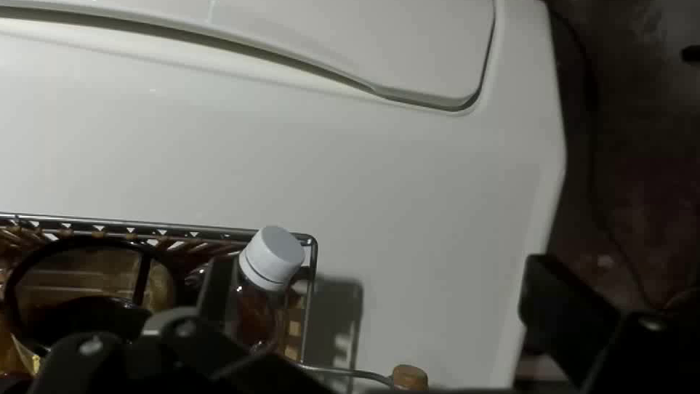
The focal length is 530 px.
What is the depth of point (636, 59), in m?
1.32
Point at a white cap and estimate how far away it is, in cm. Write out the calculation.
Pixel: (272, 254)
Endpoints: (253, 282), (291, 233)
Span in the image = √((291 − 253)² + (282 − 233)²) = 62 px
Actual span ≈ 3.5 cm
Depth = focal length × actual span ÷ span in the image = 530 × 3.5 ÷ 62 = 29.9 cm
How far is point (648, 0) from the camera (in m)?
1.30
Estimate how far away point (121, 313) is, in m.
0.29
